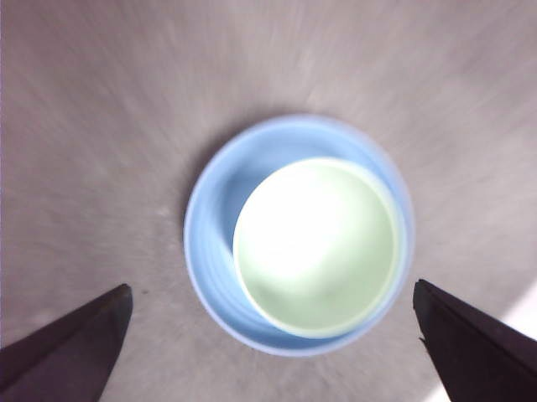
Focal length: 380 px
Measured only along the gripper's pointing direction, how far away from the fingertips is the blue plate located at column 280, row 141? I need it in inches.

8.7in.

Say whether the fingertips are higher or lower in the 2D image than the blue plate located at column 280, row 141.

Lower.

